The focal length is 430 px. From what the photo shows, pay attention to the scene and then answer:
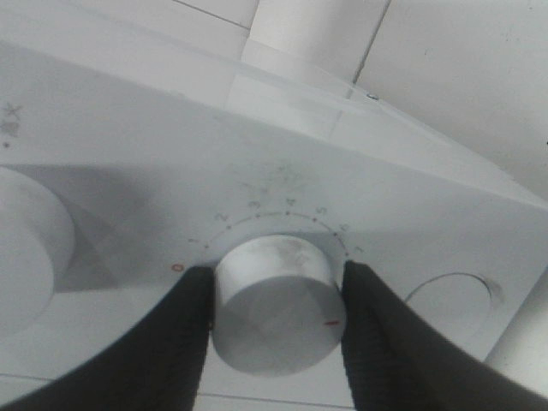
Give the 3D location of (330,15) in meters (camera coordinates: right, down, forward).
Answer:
(0.064, -0.197, 0.489)

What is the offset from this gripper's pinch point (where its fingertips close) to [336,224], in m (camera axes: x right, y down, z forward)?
(0.018, -0.021, 0.003)

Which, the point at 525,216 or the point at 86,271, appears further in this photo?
the point at 525,216

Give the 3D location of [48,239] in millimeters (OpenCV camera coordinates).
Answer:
(-49, 11, 94)

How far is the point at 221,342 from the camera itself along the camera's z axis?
10.9 centimetres

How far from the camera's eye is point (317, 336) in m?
0.114

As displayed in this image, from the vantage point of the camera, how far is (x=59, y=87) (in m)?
0.096

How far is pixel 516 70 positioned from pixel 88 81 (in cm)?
20.2

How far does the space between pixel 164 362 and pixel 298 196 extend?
0.057 metres

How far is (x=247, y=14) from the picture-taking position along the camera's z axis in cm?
88.6

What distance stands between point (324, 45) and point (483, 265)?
1.265ft

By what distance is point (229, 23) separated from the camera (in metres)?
0.882

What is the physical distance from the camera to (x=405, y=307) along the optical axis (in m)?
0.094

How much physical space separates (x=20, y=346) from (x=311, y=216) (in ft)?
0.294

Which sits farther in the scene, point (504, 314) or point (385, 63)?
point (385, 63)

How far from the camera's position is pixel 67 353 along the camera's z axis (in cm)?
12.5

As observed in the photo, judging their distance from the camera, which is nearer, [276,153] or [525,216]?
[276,153]

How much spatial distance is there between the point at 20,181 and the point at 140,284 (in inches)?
1.62

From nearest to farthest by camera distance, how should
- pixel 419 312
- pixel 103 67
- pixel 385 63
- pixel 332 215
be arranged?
pixel 103 67 → pixel 332 215 → pixel 419 312 → pixel 385 63

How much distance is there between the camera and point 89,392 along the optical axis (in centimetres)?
6.3

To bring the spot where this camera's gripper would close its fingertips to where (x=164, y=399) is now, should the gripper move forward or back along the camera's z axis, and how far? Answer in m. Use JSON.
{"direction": "back", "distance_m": 0.047}

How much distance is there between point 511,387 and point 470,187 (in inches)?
2.93

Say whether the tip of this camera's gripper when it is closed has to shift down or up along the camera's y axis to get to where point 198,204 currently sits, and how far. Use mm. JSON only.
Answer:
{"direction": "up", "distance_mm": 27}

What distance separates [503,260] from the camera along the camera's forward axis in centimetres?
14.2

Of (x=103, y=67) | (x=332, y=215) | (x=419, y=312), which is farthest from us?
(x=419, y=312)

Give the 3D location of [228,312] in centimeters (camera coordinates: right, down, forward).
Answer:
(-1.1, 3.1, 10.7)

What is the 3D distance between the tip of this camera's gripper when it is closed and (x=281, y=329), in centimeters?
1.1
